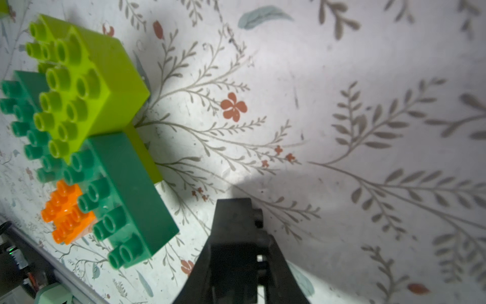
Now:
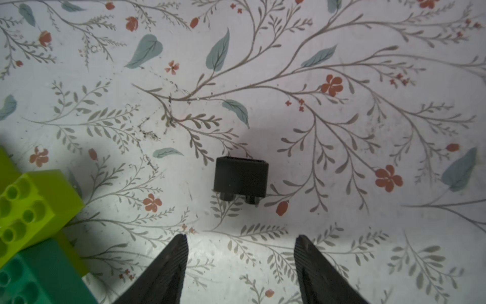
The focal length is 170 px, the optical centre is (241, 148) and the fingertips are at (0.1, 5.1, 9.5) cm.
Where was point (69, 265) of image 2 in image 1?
[141, 165]
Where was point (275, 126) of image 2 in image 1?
out of view
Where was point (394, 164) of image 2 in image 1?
out of view
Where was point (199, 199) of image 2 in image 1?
[312, 108]
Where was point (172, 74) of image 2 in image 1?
out of view
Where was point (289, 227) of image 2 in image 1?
out of view
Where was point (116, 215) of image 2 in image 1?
[187, 120]
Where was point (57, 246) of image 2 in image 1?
[127, 142]
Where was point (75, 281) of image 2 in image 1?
[147, 184]
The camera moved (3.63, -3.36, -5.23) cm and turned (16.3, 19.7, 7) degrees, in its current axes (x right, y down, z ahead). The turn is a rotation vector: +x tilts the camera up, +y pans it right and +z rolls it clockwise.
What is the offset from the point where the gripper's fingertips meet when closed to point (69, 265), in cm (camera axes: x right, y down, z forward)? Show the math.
Match in image 1: (141, 165)
Lens distortion: small
Corrected for the turn = (141, 165) rotated by (-16.3, -19.7, -7) degrees = (26, 257)
Parallax in x = 26 - 69 = -43 px
Pixels from centre = 26 - 241 = -215 px
Depth = (focal length * move right - pixels from centre * move ahead) / parallax = (170 * 3.63 - (-215) * (-5.23)) / (-43) = (617.1 - 1124.45) / (-43) = -507.35 / (-43) = 11.8 cm
Right of the camera ≈ -11.9 cm
Down from the camera ≈ 7.6 cm
From the fingertips = (right, down, depth) - fingertips = (-11.9, 7.6, 11.8) - (0.1, 5.1, 9.5) = (-12.0, 2.5, 2.3) cm
Would closing now pinch that exact spot? no
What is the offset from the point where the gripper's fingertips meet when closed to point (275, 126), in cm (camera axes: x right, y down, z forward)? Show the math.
Match in image 1: out of view, so can't triangulate
Depth ≈ 13.4 cm
Right of the camera = (x - centre x) * depth / focal length = (275 - 241) * 13.4 / 170 = 2.7 cm
Down from the camera = (y - centre y) * depth / focal length = (126 - 148) * 13.4 / 170 = -1.7 cm
From the fingertips = (right, down, depth) - fingertips = (2.7, -1.7, 13.4) - (0.1, 5.1, 9.5) = (2.6, -6.8, 3.9) cm
Would closing now pinch that exact spot? no
